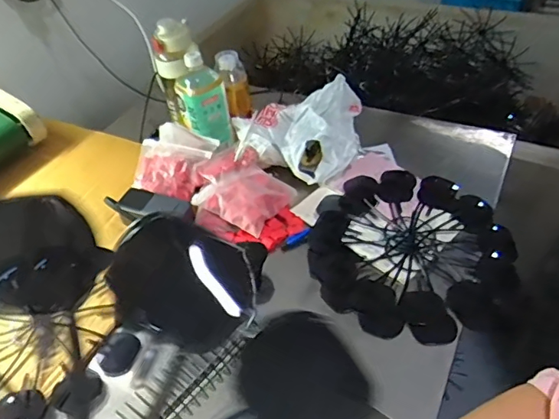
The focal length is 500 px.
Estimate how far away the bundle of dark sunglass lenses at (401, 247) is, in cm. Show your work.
Opposite edges: (307, 256), (518, 256)
Actual size ~ 35.2 cm
Size in pixels = 518 - 307 = 211 px
Distance from the camera = focal length * actual size / size in pixels = 500 * 35.2 / 211 = 83.4 cm
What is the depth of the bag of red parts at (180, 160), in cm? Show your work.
Opposite edges: (182, 126), (155, 193)
Actual size ~ 13.7 cm
Size in pixels = sqrt((182 - 155)**2 + (193 - 126)**2) = 72 px
Distance from the camera = focal length * actual size / size in pixels = 500 * 13.7 / 72 = 95.1 cm
